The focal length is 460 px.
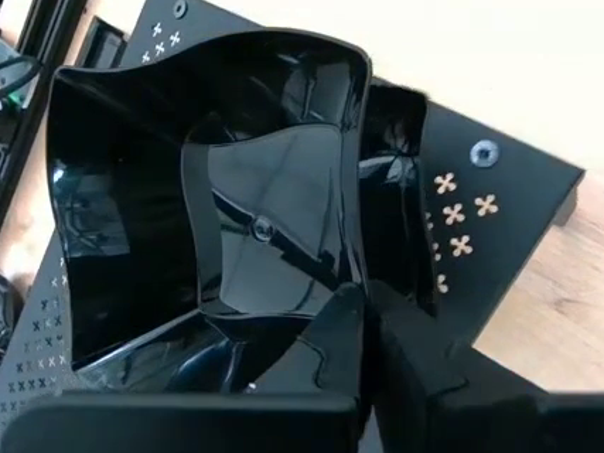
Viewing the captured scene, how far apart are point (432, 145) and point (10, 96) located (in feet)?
1.874

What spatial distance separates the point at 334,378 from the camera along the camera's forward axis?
61 millimetres

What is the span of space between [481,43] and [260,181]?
237 millimetres

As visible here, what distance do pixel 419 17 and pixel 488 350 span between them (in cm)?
23.7

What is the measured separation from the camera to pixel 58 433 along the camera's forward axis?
3.5 cm

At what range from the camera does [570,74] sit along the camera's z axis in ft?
0.909

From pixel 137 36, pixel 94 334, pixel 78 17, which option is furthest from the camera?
pixel 78 17

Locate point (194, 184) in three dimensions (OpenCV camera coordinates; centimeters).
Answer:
(-3.6, -1.4, 15.4)

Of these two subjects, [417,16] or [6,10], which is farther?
[6,10]

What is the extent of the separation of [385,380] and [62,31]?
597mm

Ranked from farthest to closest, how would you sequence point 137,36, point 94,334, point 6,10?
point 6,10, point 137,36, point 94,334

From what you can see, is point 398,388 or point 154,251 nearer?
point 398,388

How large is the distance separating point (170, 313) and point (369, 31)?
0.282 meters

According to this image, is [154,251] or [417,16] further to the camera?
[417,16]

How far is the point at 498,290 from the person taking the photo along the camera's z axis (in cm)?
15.0

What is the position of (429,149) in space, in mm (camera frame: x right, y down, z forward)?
(46, -28, 163)

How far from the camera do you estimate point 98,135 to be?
15.1 cm

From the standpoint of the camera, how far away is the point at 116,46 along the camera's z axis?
488 millimetres

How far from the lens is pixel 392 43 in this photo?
0.337 m

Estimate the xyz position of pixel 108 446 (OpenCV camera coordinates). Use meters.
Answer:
(-0.015, 0.017, 0.035)

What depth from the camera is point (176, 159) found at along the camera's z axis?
0.509 ft

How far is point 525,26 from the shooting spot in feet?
0.956

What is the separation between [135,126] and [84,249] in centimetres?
4.3
